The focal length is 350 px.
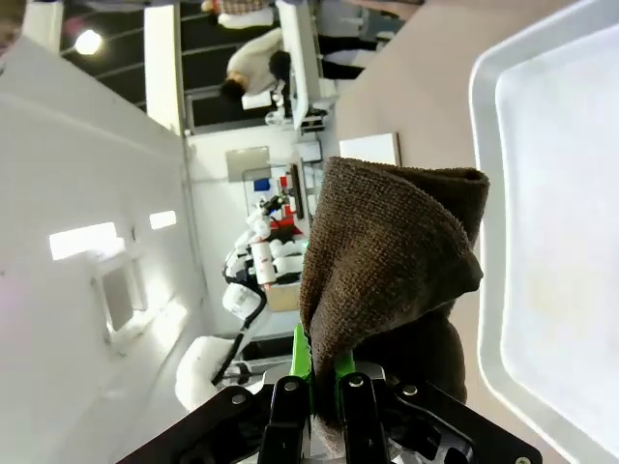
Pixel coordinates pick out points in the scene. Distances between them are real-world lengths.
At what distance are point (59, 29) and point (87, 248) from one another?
11.557 feet

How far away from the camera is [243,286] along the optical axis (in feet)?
3.67

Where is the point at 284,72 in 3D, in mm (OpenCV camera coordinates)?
(-153, -1023, 2010)

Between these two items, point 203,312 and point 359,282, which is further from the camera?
point 203,312

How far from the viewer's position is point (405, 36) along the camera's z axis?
1.560ft

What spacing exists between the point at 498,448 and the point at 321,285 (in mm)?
81

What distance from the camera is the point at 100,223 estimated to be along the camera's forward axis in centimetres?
270.7

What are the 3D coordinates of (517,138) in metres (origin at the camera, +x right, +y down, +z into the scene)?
(0.200, -0.097, 0.290)

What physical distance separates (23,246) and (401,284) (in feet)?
7.69

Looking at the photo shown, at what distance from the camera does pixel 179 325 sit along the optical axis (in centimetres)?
429.5

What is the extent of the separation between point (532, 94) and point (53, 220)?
2662 millimetres

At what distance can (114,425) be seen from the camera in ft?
7.22

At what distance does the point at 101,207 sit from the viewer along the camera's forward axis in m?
2.77

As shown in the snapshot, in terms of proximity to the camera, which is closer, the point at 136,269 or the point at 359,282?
the point at 359,282

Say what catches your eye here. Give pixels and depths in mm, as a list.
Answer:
- cloth [387,262]: 114 mm

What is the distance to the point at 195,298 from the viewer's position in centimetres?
520.2

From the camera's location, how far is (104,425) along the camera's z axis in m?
2.07

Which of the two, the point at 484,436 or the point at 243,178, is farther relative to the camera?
the point at 243,178
